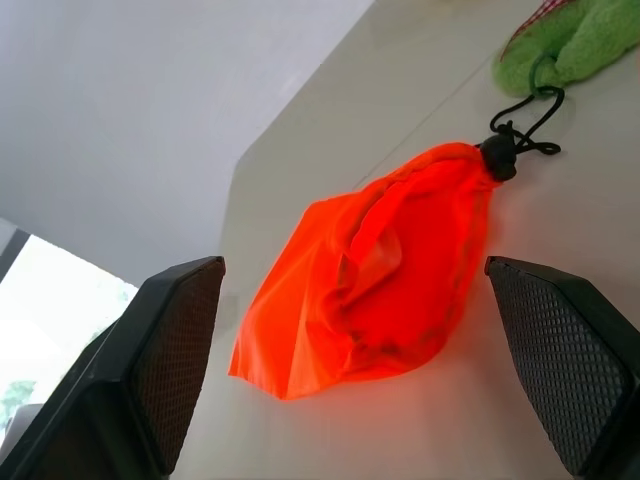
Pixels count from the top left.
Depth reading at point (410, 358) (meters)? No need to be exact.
0.16
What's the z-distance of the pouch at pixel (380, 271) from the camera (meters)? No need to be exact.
0.17
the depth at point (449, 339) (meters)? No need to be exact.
0.17
